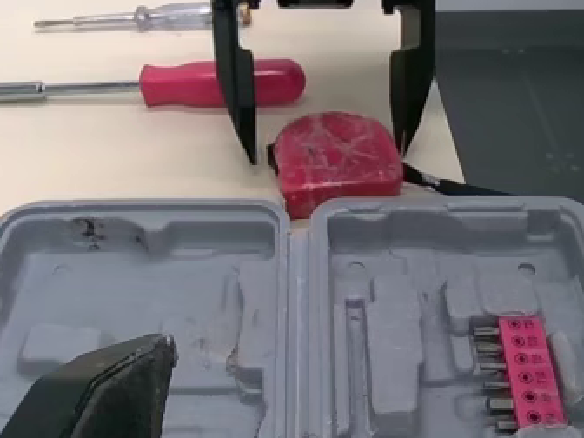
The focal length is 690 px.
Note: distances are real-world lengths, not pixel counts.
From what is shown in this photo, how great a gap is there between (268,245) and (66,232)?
83 millimetres

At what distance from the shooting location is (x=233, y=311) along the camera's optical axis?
26.2 cm

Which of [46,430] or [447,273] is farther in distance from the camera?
[447,273]

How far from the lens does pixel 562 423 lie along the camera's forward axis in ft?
0.693

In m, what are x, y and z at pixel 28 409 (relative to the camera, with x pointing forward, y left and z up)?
(0.071, 0.027, -0.020)

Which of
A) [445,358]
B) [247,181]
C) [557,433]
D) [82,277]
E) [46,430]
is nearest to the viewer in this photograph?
[46,430]

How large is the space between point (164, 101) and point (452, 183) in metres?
0.162

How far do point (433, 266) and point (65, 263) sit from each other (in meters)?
0.152

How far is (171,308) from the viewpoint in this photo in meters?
0.268

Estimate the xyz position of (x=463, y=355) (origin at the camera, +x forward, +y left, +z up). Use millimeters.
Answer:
(239, -61, -49)

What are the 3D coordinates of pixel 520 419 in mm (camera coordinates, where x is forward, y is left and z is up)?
(212, -74, -65)

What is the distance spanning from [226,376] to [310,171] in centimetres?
10.9

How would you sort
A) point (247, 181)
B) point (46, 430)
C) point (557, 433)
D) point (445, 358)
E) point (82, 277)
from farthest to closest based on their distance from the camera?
point (247, 181) > point (82, 277) > point (445, 358) > point (557, 433) > point (46, 430)

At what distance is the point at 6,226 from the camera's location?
283 mm

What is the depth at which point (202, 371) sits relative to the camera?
0.802ft

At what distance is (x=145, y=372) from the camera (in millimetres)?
90

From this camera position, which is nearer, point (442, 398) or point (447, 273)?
point (442, 398)

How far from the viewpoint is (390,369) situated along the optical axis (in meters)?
0.228

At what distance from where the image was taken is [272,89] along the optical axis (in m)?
0.370

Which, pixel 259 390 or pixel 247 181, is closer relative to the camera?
pixel 259 390

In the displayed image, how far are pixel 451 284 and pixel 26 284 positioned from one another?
6.61 inches

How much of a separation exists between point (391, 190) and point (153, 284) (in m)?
0.112

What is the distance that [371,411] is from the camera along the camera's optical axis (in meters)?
0.221
